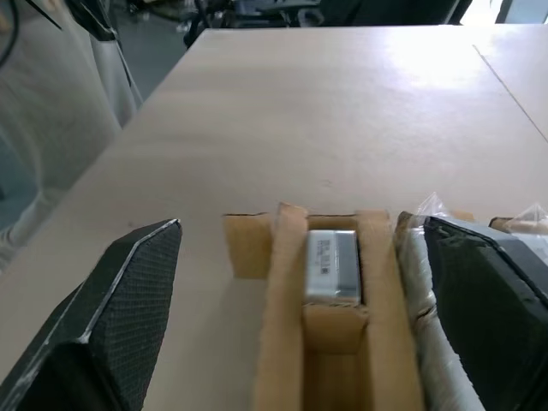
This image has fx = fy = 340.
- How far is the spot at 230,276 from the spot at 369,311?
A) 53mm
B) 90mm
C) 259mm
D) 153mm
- B
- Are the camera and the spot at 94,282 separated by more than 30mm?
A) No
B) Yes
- B
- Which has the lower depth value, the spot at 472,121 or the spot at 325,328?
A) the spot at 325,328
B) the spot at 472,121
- A
